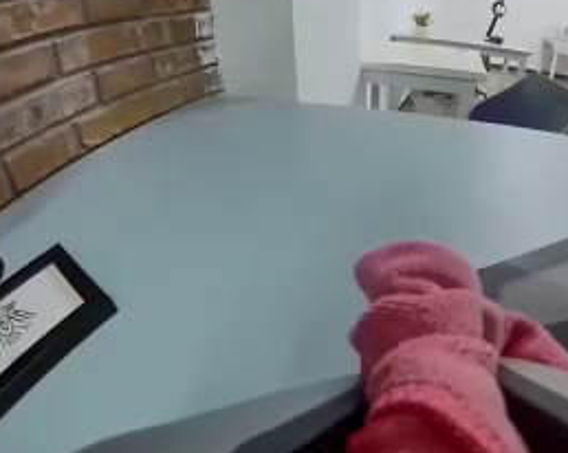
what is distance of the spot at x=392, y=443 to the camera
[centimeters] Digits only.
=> 6.2
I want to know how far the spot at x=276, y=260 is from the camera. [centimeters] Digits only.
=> 26.9
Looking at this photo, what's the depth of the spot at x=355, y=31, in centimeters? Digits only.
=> 85.6
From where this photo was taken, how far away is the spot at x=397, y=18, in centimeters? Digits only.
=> 202.3
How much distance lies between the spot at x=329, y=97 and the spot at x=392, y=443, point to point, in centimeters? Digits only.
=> 84.1
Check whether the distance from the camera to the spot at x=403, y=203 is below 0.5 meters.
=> Yes.
